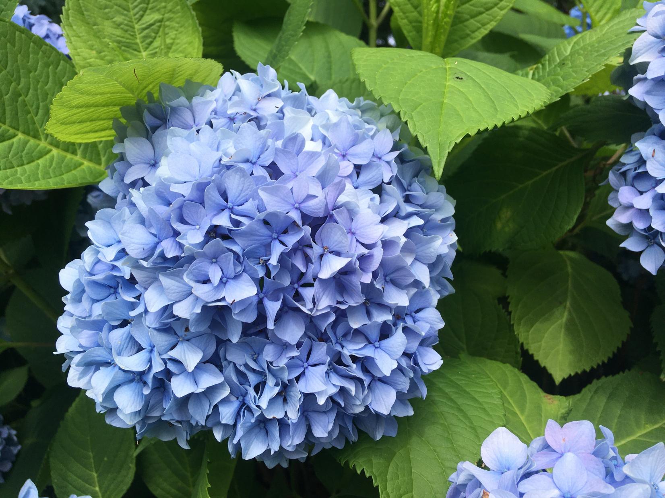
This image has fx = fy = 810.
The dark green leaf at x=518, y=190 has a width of 8.4 centimeters.
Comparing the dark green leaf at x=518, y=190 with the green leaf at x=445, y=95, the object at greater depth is the dark green leaf.
